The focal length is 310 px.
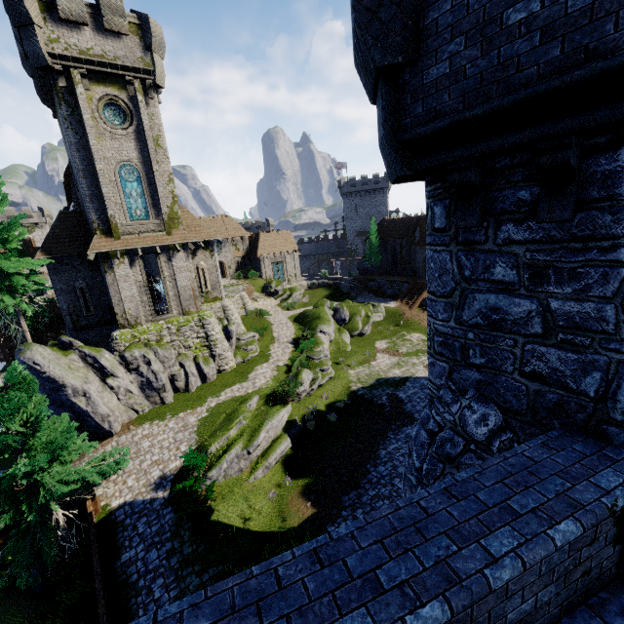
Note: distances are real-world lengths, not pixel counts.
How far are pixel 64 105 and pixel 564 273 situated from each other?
26.8 meters

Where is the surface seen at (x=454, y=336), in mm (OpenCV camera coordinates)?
(2312, 402, 5051)

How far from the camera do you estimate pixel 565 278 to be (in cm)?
371

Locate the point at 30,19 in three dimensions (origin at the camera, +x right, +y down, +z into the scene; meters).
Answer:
(-15.41, -16.00, 17.09)

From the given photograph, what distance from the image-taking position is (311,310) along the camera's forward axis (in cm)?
3609

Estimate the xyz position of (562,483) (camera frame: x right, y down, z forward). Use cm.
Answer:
(262, 179, 327)

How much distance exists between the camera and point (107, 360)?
68.6 feet

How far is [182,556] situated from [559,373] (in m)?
15.7

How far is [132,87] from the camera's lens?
68.3ft

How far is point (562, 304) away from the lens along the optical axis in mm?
3797

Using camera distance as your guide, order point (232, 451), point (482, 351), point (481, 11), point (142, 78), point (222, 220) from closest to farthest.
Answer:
1. point (481, 11)
2. point (482, 351)
3. point (232, 451)
4. point (142, 78)
5. point (222, 220)

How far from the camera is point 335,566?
2.70 m

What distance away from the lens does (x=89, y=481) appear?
13523mm

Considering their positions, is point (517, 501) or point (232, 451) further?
point (232, 451)

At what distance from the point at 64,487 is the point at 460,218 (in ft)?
51.6

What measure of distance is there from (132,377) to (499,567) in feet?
77.4

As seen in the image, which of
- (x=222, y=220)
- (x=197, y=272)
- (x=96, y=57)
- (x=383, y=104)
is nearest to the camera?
(x=383, y=104)

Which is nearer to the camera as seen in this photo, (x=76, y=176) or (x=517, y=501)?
(x=517, y=501)

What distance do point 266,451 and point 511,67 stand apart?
1875 cm

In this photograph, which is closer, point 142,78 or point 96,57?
point 96,57

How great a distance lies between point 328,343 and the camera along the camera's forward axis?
31.5m

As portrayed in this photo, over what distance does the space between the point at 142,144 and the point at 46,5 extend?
7705 millimetres

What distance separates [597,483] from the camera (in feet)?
10.6
